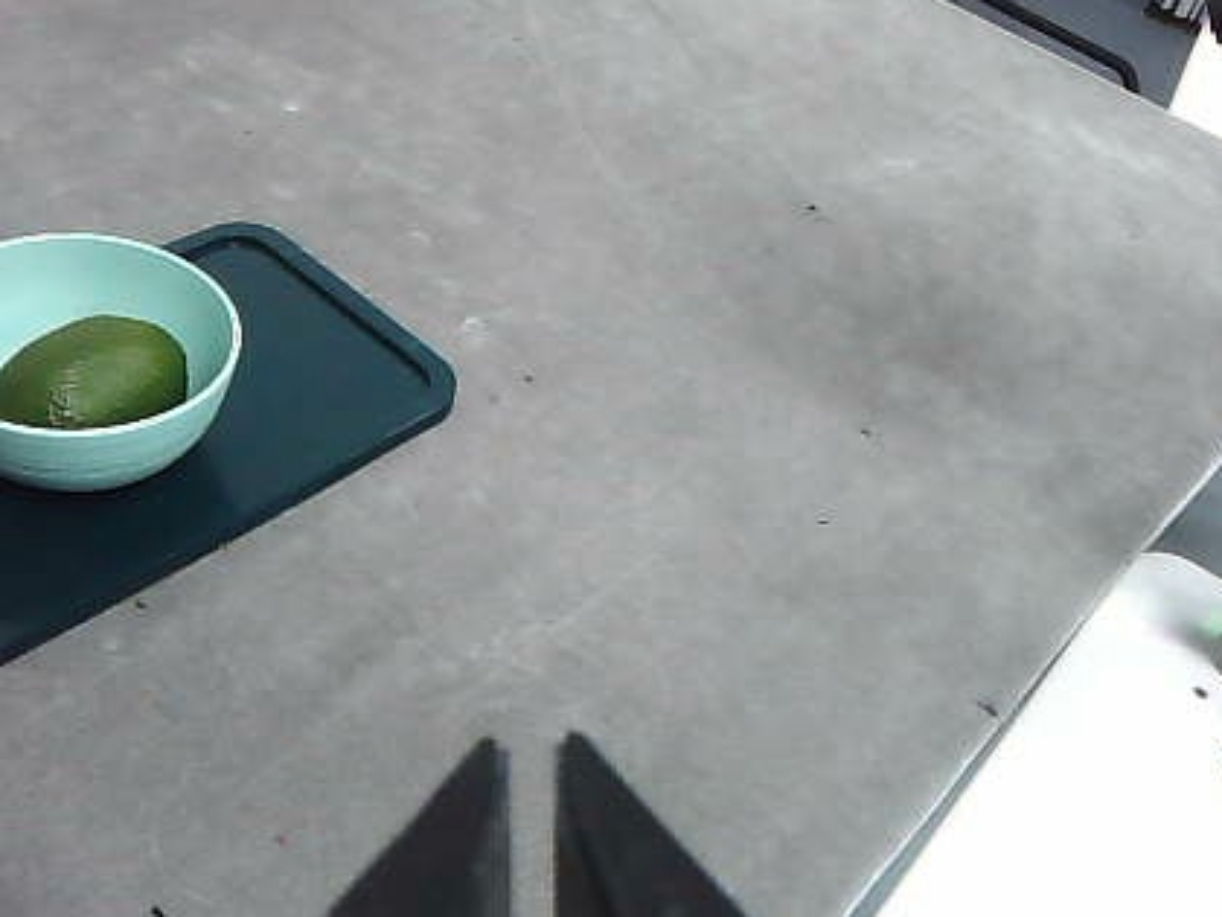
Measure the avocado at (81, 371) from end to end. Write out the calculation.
Physical span ≈ 6.9 cm
Edges: (1, 371), (184, 371)
Span in the image = 184 - 1 = 183 px
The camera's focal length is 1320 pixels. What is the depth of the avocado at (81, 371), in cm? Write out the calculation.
Depth = focal length · physical span / span in the image = 1320 · 6.9 / 183 = 49.8 cm
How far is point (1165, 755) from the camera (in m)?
0.530
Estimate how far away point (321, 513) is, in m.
0.545
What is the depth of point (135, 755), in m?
0.448
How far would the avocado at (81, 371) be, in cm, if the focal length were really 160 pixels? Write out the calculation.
Depth = focal length · physical span / span in the image = 160 · 6.9 / 183 = 6.0 cm
